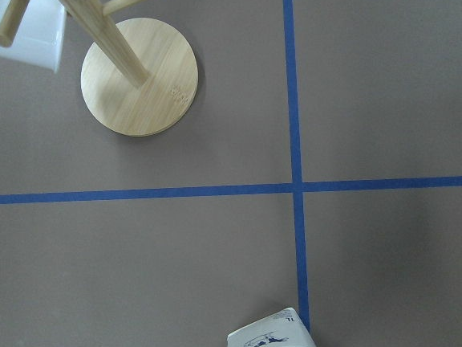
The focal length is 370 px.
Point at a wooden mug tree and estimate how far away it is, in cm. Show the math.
Position in the image: (139, 71)
Edges: (82, 67), (183, 36)
Apparent size = sqrt((183 - 82)^2 + (67 - 36)^2) = 106 px
Actual size: about 11.2 cm
Depth = focal length * actual size / apparent size = 370 * 11.2 / 106 = 39.1 cm
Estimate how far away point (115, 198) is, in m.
0.40
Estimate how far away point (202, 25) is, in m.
0.40
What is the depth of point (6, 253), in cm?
40.6
